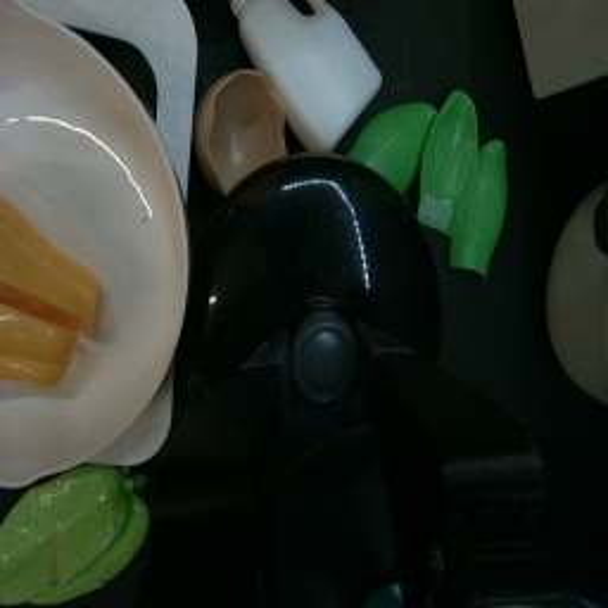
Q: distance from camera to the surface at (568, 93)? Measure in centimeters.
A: approximately 22.0 centimeters
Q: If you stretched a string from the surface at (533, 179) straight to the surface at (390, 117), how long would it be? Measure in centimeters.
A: approximately 9.7 centimeters
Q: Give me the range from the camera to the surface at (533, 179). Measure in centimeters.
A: approximately 22.1 centimeters
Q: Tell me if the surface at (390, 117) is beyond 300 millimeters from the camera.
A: no
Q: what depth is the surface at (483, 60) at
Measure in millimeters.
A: approximately 208 millimeters
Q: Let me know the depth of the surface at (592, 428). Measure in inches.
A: approximately 10.0 inches
